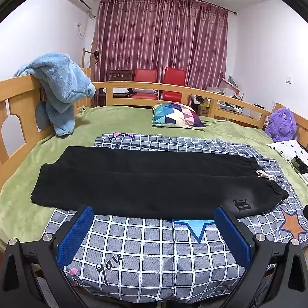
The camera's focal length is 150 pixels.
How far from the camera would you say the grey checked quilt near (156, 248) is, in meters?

Around 0.279 meters.

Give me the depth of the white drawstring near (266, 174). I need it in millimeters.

Roughly 523 millimeters from the viewpoint.

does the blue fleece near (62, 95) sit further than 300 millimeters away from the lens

Yes.

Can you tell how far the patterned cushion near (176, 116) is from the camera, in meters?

It's about 0.968 meters away.

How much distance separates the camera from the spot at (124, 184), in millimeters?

Its depth is about 431 millimeters.

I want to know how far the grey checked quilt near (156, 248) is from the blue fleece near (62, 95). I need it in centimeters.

I'd say 76.5 centimeters.

